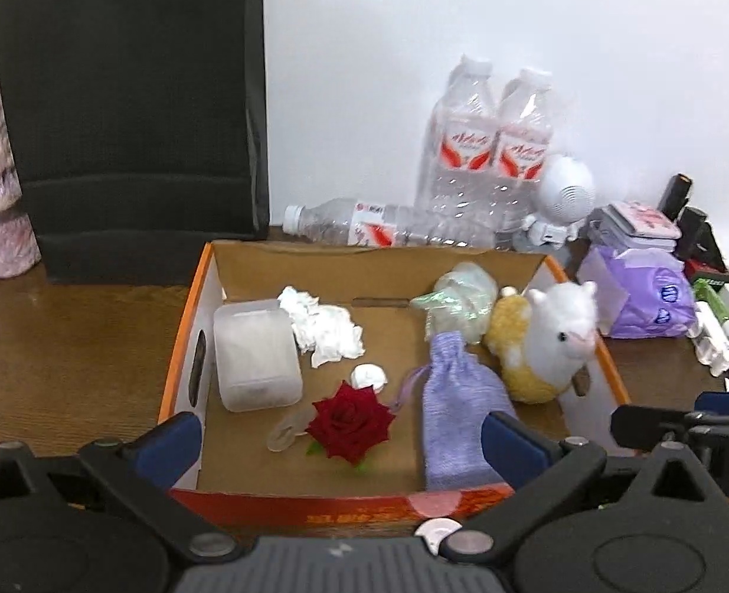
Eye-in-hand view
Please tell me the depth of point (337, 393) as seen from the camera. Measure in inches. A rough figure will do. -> 12 inches
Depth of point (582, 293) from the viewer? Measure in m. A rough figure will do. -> 0.29 metres
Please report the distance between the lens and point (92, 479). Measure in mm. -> 73 millimetres
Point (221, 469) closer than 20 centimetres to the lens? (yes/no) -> no
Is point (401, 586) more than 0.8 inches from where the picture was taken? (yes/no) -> yes
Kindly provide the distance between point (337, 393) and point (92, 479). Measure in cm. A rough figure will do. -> 25 centimetres
